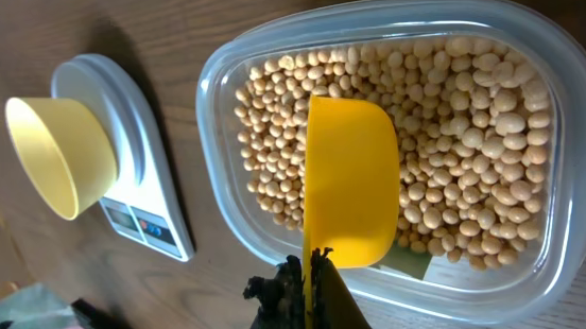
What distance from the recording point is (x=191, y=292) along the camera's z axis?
419 mm

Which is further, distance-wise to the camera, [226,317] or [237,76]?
[226,317]

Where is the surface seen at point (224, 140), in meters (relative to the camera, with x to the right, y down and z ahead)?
(-0.037, -0.013, 0.186)

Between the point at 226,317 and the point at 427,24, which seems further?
the point at 226,317

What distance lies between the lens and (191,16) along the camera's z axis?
257mm

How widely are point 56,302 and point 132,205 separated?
94.4cm

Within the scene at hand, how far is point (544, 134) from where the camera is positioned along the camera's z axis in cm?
10.9

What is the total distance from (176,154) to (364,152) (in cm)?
25.4

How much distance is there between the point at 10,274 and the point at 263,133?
3.702 feet

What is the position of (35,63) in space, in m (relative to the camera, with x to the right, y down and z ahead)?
(-0.335, -0.132, 0.448)

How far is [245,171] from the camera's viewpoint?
192mm

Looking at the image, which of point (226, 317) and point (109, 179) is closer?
point (109, 179)

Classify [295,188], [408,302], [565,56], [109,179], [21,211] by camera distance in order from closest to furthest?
1. [565,56]
2. [408,302]
3. [295,188]
4. [109,179]
5. [21,211]

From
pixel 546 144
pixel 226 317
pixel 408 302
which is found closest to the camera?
pixel 546 144

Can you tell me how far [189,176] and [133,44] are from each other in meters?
0.130

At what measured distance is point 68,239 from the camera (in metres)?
0.643

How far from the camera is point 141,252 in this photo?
46.2 centimetres

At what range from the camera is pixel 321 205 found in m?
0.110

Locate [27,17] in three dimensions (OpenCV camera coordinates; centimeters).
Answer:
(-32.2, -17.8, 41.6)

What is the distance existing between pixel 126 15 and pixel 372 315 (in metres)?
0.323

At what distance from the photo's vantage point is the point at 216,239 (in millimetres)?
344

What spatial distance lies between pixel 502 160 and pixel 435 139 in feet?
0.089

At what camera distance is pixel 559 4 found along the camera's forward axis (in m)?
0.136
